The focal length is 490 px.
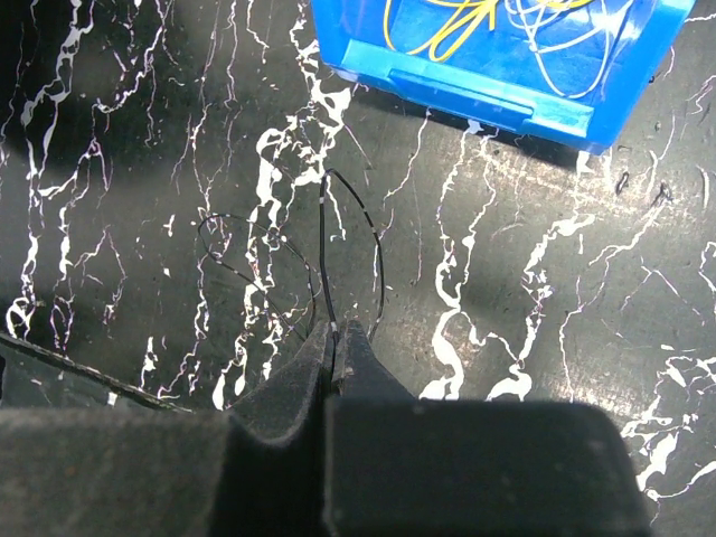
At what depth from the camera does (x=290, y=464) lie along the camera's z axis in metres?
0.055

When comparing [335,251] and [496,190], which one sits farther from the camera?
[335,251]

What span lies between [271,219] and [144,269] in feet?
0.366

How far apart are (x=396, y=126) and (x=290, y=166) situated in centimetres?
7.6

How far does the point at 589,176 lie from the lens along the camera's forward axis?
274 mm

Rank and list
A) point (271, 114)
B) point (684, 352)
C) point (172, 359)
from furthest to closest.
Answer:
point (172, 359) → point (271, 114) → point (684, 352)

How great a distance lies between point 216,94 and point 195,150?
0.137ft

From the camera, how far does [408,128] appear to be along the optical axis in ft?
0.991

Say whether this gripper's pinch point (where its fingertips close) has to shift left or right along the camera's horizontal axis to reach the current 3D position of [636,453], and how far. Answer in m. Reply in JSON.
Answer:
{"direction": "right", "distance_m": 0.024}

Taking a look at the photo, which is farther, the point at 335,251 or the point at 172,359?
the point at 172,359

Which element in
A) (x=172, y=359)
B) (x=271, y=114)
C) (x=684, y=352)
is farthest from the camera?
(x=172, y=359)

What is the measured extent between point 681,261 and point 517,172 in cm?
10.2

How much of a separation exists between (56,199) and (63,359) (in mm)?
131

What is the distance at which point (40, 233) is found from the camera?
0.393 meters

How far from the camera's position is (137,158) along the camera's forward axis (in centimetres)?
36.1

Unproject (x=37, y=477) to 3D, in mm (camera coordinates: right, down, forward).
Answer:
(-20, 13, 30)

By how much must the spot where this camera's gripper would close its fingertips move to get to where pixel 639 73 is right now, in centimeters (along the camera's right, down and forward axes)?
(11.5, -9.4, 3.6)

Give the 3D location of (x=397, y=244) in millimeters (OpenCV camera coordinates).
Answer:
(25, -15, 309)

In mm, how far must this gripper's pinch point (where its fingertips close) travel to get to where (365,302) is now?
169

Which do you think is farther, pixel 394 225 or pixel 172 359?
pixel 172 359

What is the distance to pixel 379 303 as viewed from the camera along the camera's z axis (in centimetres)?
31.5

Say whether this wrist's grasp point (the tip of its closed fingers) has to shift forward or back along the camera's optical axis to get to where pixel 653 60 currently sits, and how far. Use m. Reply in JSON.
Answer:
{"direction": "forward", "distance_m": 0.029}

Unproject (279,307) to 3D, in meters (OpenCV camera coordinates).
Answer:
(-0.054, 0.027, 0.336)

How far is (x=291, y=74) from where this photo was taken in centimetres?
32.2

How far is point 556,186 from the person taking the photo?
0.916ft

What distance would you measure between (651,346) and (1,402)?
51.1cm

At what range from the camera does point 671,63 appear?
0.848 feet
